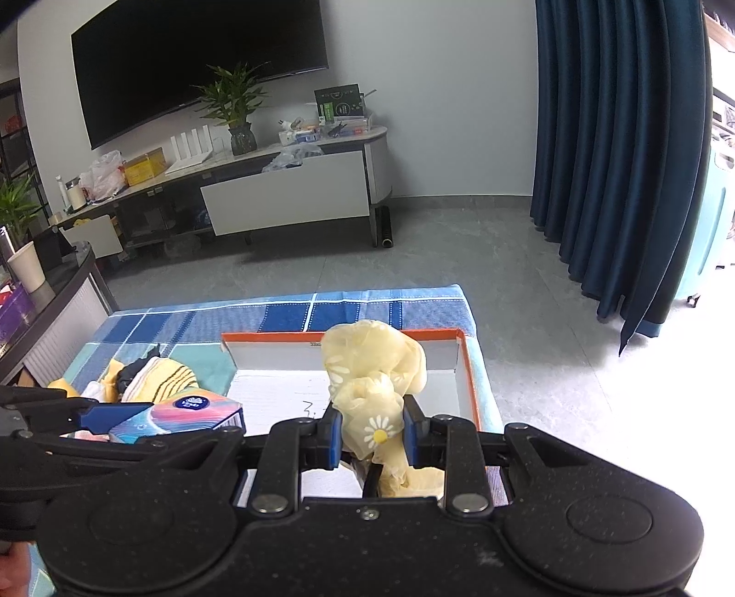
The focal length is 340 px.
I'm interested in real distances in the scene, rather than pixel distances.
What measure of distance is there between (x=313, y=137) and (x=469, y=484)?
1.307 m

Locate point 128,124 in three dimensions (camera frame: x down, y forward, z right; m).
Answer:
(-1.022, 1.210, -1.243)

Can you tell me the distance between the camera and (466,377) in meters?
0.263

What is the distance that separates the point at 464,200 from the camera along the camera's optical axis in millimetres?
1565

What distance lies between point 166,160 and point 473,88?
152.3cm

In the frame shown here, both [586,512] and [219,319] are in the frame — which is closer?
[586,512]

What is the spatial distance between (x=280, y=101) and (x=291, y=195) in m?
0.553

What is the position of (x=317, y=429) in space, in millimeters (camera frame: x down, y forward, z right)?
(32, 101, -16)

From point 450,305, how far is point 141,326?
451 mm

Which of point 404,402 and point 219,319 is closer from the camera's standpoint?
point 404,402

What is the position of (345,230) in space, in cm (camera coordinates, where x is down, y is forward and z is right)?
(-41.4, 150.7, -11.2)

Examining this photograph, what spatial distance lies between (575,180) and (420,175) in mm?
754

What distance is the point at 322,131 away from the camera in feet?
3.830

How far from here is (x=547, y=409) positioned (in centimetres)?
69.4

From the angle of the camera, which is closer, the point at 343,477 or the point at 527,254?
the point at 343,477

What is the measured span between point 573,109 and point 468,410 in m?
1.244

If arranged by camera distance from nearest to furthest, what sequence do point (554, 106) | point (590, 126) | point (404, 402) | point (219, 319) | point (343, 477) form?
point (404, 402) < point (343, 477) < point (219, 319) < point (590, 126) < point (554, 106)

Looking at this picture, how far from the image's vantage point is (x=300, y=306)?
42.8cm

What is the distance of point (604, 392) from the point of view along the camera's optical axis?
69.5 cm

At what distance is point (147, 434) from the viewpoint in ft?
0.487

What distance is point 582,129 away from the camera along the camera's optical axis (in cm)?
82.9

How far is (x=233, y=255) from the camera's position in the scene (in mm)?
1468

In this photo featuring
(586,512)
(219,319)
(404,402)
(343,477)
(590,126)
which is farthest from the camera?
(590,126)
